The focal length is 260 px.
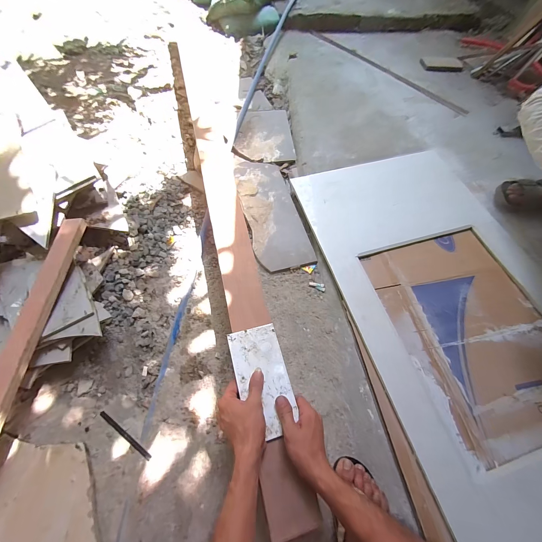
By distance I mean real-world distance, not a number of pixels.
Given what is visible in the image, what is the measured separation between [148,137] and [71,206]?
50.4 cm

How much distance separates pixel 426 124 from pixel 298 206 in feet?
2.355

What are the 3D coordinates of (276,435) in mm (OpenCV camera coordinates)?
(9, 291, 463)

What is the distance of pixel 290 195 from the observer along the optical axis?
0.900 m

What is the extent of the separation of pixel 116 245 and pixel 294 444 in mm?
752

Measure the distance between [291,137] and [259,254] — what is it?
1.907 ft

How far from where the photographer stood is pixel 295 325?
684 mm

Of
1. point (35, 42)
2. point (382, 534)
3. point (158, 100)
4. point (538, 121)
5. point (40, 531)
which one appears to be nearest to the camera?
point (382, 534)

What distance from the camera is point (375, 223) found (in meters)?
0.770

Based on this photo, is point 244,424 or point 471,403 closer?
point 244,424

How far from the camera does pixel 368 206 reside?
2.621 feet

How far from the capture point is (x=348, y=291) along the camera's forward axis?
27.76 inches

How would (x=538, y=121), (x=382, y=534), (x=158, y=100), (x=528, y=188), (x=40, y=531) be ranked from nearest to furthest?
1. (x=382, y=534)
2. (x=40, y=531)
3. (x=538, y=121)
4. (x=528, y=188)
5. (x=158, y=100)

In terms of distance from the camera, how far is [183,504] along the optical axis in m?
0.506

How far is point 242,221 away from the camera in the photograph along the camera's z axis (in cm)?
69.6

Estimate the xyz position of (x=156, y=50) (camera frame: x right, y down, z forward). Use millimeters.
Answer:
(-628, -1212, 1438)

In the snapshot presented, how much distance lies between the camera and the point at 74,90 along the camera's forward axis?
124.6 cm

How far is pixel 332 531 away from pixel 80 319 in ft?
2.212

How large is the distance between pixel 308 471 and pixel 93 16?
8.133 feet

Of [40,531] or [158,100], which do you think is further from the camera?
[158,100]

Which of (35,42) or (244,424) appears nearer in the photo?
(244,424)

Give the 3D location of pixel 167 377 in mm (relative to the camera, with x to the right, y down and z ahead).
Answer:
(-246, 252, 622)

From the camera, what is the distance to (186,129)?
1.141 meters
